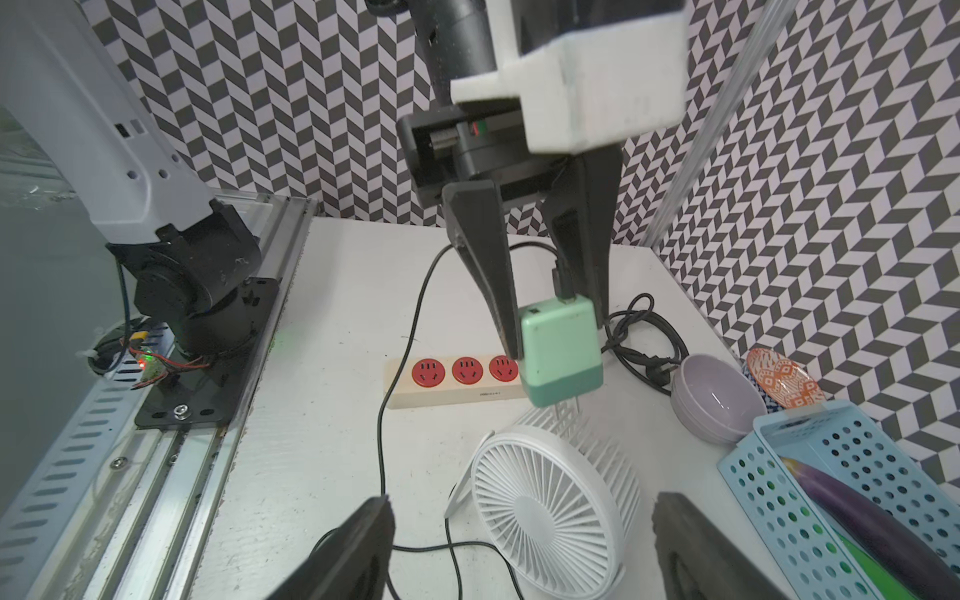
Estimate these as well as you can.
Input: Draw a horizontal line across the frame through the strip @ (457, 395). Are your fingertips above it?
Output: no
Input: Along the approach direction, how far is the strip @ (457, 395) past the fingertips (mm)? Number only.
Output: 244
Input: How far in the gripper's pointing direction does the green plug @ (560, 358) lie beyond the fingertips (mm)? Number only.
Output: 71
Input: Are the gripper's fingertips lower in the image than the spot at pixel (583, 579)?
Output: no
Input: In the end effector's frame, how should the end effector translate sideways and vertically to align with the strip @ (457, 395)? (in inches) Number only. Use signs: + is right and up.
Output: [-2.1, -6.6]
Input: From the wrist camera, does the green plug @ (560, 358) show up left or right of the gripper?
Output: right
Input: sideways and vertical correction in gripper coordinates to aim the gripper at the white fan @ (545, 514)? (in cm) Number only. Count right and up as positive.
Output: [+2.8, -14.2]
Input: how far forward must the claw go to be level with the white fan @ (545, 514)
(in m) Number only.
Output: 0.093
